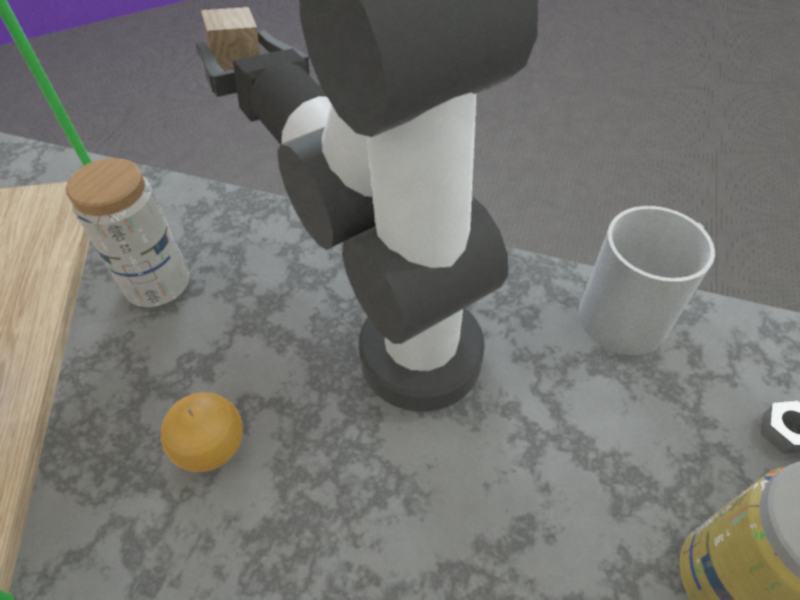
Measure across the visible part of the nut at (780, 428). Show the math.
True size ≈ 4.1 cm
Endpoints: (780, 403), (780, 451)
Size in the image = 451 - 403 = 48 px
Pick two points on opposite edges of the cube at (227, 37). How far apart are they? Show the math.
True size ≈ 5.0 cm
Endpoints: (207, 41), (256, 33)
Size in the image = sqrt((256 - 207)^2 + (41 - 33)^2) = 50 px
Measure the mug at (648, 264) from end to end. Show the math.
True size ≈ 14.2 cm
Endpoints: (600, 344), (679, 213)
Size in the image = sqrt((679 - 600)^2 + (344 - 213)^2) = 153 px
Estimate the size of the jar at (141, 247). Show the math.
True size ≈ 15.2 cm
Endpoints: (90, 163), (172, 298)
Size in the image = sqrt((172 - 90)^2 + (298 - 163)^2) = 158 px
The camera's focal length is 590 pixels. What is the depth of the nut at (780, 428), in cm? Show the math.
Depth = focal length * true size / size in the image = 590 * 4.1 / 48 = 50.4 cm
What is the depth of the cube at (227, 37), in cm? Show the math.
Depth = focal length * true size / size in the image = 590 * 5.0 / 50 = 59.0 cm
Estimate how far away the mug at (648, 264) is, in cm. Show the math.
Depth = focal length * true size / size in the image = 590 * 14.2 / 153 = 54.8 cm
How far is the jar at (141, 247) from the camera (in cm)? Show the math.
Depth = focal length * true size / size in the image = 590 * 15.2 / 158 = 56.8 cm
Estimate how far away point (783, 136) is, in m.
2.26
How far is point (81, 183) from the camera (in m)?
0.52
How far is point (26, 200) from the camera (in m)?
0.70
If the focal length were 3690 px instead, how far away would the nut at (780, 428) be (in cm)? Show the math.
Depth = focal length * true size / size in the image = 3690 * 4.1 / 48 = 315.2 cm
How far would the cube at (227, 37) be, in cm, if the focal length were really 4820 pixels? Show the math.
Depth = focal length * true size / size in the image = 4820 * 5.0 / 50 = 482.0 cm
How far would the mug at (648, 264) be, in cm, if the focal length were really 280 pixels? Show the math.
Depth = focal length * true size / size in the image = 280 * 14.2 / 153 = 26.0 cm
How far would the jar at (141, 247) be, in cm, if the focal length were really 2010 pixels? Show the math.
Depth = focal length * true size / size in the image = 2010 * 15.2 / 158 = 193.4 cm
